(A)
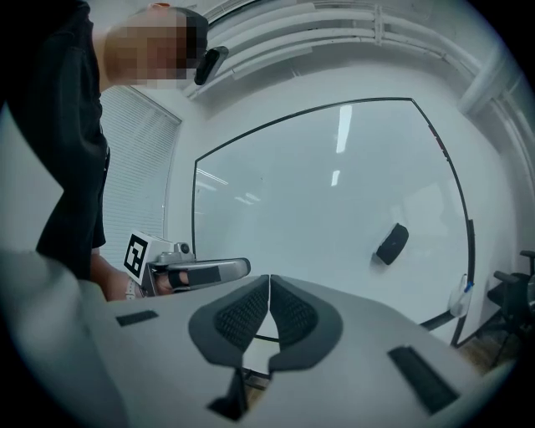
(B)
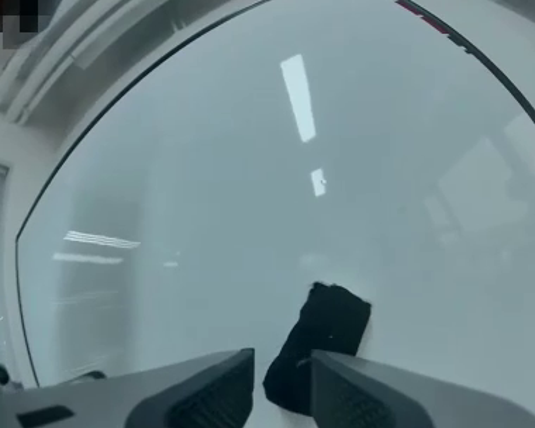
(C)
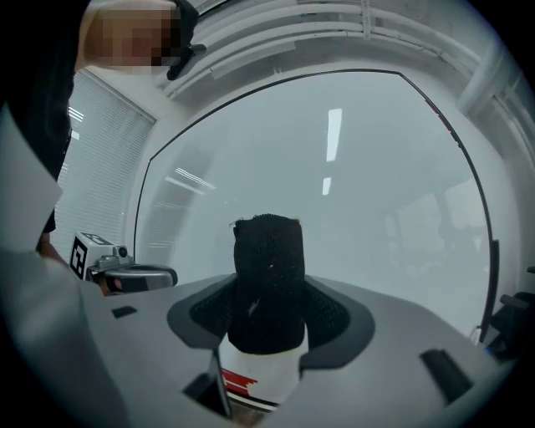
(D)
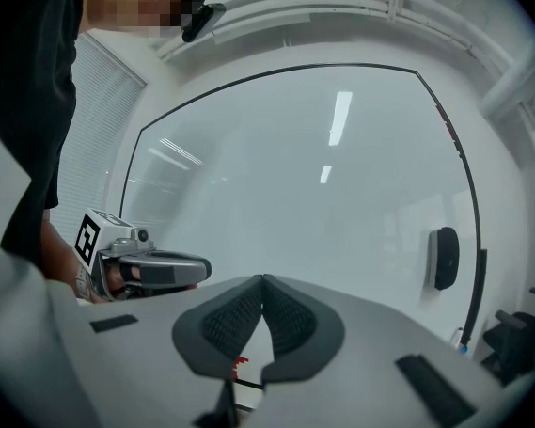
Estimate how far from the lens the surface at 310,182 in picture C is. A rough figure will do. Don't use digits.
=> two hundred sixteen millimetres
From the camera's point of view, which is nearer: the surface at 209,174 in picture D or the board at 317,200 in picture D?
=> the board at 317,200 in picture D
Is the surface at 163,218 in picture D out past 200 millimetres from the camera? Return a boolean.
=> true
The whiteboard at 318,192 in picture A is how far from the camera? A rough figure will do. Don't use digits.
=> three hundred ninety-nine millimetres
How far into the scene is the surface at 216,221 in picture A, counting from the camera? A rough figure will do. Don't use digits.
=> five hundred fifty-nine millimetres
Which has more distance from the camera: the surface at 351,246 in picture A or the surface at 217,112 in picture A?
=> the surface at 217,112 in picture A
